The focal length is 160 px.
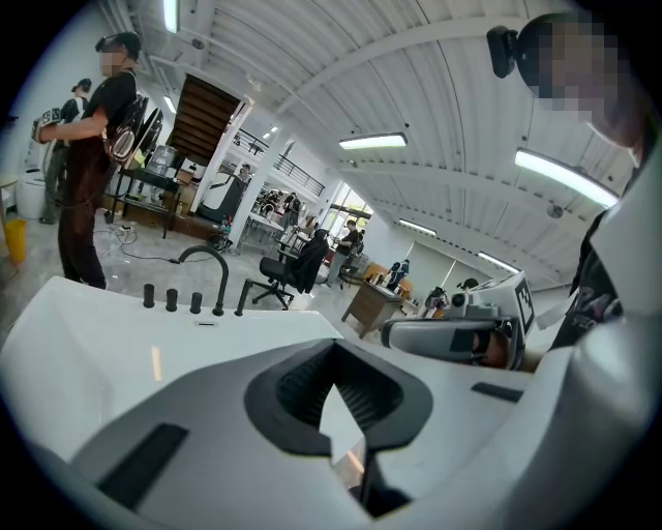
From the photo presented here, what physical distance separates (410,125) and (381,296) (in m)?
2.02

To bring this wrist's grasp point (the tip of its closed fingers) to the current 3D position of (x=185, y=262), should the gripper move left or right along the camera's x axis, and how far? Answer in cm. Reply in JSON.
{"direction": "left", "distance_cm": 174.1}

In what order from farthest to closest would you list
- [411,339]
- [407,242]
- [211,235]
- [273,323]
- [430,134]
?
[407,242] → [211,235] → [430,134] → [273,323] → [411,339]

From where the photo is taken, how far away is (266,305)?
64.08 inches

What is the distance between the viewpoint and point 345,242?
119.91 inches

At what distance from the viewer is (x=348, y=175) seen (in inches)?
130.11

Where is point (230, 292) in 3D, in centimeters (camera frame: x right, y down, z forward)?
(-109.8, 31.1, 150.3)

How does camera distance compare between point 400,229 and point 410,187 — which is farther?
point 400,229

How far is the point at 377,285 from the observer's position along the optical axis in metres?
1.97

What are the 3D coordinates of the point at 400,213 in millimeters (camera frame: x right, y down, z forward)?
(1747, -1267, 3674)

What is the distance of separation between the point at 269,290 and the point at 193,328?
130.8 centimetres

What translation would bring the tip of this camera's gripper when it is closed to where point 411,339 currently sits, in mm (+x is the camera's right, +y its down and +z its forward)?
(52, 3, -6)

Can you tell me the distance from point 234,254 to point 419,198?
3.58 metres

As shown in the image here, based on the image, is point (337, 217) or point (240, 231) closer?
point (240, 231)

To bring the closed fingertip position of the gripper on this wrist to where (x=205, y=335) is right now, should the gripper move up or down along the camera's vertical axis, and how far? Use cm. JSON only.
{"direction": "down", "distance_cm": 22.1}

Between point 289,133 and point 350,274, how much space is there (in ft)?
10.40

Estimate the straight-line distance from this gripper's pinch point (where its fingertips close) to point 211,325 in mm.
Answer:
669

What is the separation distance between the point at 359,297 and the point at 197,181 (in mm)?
3515

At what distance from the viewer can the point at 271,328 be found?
2.237 feet

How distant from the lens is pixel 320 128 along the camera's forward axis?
7.188ft

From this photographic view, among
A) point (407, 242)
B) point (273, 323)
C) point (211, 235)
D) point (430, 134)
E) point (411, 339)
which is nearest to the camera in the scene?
point (411, 339)

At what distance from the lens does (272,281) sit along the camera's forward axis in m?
1.74

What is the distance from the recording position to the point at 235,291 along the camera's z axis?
1.56m

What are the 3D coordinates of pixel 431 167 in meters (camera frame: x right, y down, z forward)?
(1.396, -1.350, 1.761)

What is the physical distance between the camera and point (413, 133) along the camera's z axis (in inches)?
54.55

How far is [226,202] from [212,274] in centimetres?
159.5

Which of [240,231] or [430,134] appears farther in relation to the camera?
[240,231]
